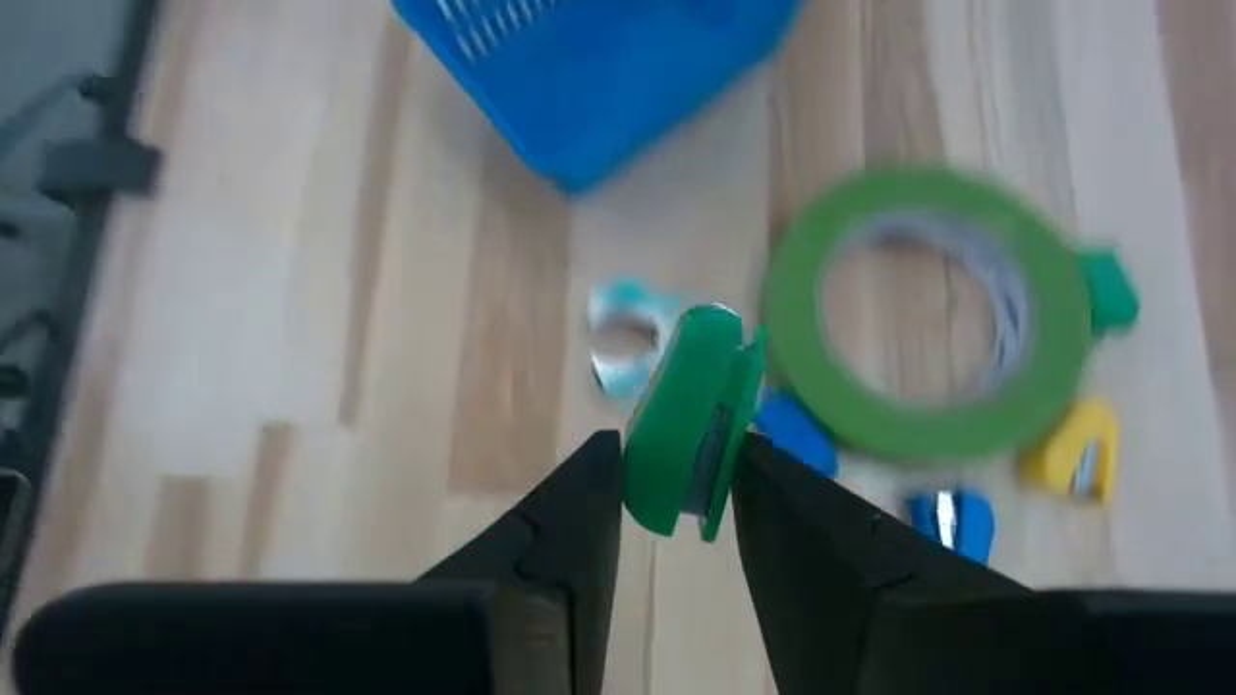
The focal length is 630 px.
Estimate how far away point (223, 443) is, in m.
0.277
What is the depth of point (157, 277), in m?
0.298
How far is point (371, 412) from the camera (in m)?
0.275
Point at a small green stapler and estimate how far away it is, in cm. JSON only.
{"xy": [688, 410], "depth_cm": 10.3}
